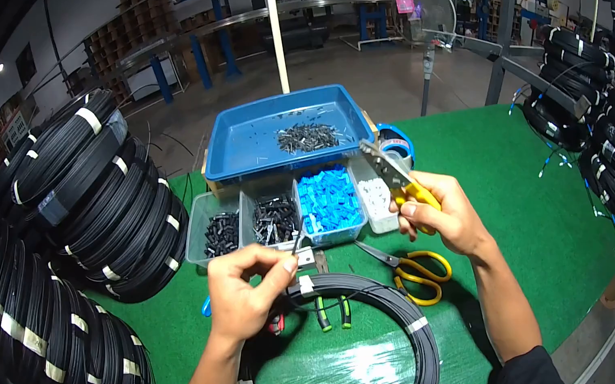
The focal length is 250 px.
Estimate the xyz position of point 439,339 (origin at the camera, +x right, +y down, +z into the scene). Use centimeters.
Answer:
(20.2, 24.2, 30.6)

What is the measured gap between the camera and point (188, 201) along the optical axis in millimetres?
622

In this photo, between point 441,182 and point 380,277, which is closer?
point 441,182

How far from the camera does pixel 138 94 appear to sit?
355.8cm

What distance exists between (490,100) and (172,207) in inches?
42.38

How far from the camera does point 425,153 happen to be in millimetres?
596

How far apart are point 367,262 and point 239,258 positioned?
285mm

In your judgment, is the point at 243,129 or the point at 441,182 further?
the point at 243,129

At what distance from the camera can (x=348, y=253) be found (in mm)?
460

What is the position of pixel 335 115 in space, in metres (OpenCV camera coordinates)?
(0.068, -0.195, 0.612)

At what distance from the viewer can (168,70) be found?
11.007ft

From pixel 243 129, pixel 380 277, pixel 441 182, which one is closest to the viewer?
pixel 441 182

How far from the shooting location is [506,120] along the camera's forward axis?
2.018 ft

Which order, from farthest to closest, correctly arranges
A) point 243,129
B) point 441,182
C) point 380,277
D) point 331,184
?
1. point 243,129
2. point 331,184
3. point 380,277
4. point 441,182

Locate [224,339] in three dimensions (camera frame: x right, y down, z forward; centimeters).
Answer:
(-8.6, 14.7, 20.7)

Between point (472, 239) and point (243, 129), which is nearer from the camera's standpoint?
point (472, 239)

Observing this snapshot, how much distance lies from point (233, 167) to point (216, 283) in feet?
1.18

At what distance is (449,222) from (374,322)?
0.809ft

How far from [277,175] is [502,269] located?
44.6cm

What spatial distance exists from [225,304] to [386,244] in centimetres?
33.6

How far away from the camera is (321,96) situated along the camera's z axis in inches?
25.33

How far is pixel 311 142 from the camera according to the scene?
0.54 metres

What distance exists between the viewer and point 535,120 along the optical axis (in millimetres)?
557
